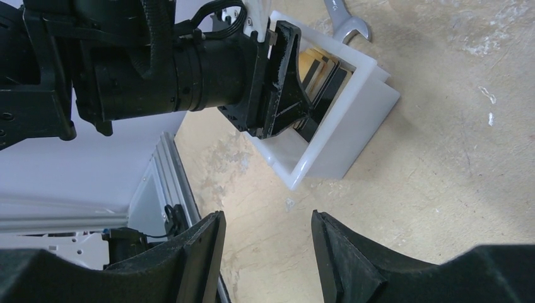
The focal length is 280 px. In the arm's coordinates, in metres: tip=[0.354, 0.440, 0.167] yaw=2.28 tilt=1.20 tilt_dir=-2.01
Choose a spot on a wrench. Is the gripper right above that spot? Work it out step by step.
Wrench: at (350, 25)
Spot straight below the gripper: (387, 206)
Gap right in the image ≈ -0.020 m
Gap up in the image ≈ 0.193 m
Image right, in the arm's axes = (cos(yaw), sin(yaw)) = (cos(2.28), sin(2.28)) = (-0.651, 0.759)
Image up, in the arm's axes = (-sin(yaw), cos(yaw)) = (-0.759, -0.651)
Move = gap right · image right + gap up · image up = -0.020 · (-0.651, 0.759) + 0.193 · (-0.759, -0.651) = (-0.133, -0.141) m
Goal = tip + move = (0.354, 0.440) + (-0.133, -0.141) = (0.221, 0.299) m
Distance to move = √((-0.133)² + (-0.141)²) = 0.194 m
Lined up (within 0.02 m)? 0.194 ≥ 0.02, so no
